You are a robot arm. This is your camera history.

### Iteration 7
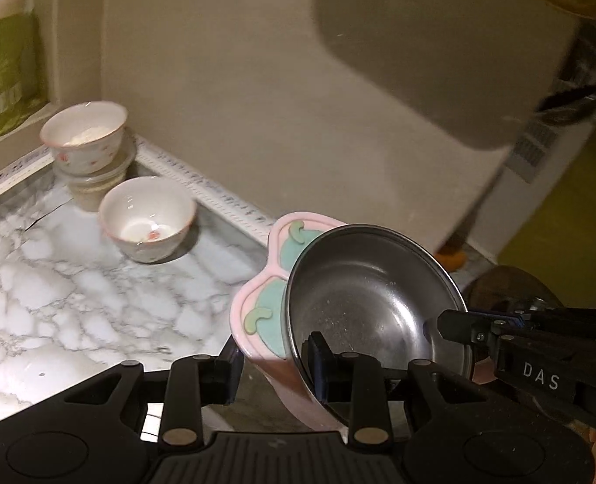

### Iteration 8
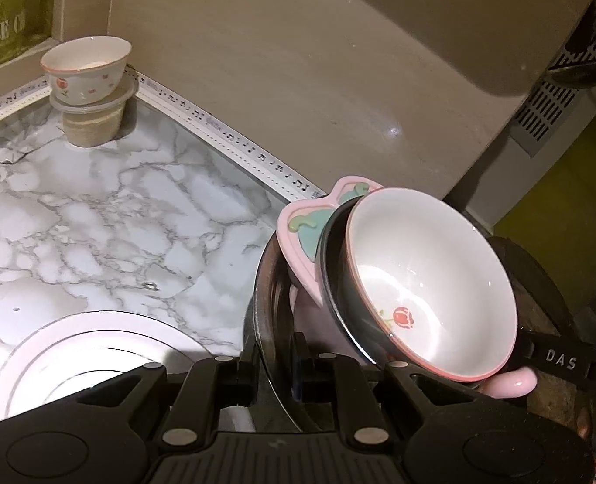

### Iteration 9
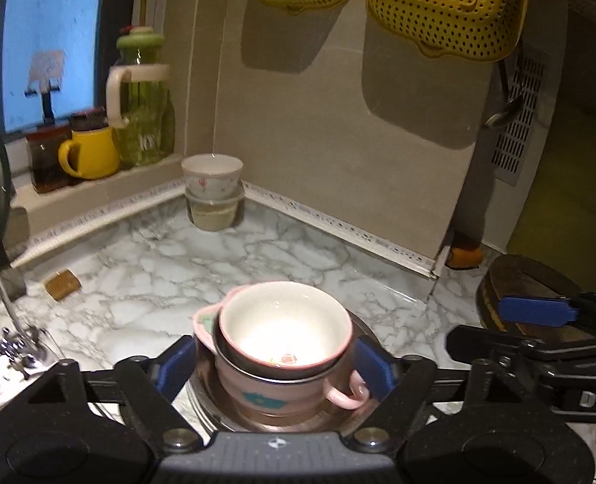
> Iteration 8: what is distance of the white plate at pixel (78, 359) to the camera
0.186 m
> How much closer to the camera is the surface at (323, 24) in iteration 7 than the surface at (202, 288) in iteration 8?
0.082 m
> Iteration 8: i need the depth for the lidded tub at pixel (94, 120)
0.317 m
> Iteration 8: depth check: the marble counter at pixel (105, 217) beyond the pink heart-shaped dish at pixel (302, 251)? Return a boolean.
True
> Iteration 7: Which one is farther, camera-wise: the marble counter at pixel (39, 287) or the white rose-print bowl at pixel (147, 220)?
The white rose-print bowl
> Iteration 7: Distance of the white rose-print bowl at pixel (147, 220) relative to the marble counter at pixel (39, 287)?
0.161 m
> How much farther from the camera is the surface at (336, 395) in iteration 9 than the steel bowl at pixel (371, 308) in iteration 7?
0.080 m
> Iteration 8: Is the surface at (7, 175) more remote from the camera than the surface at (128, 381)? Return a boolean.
True
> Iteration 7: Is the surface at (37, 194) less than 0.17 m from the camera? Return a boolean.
False
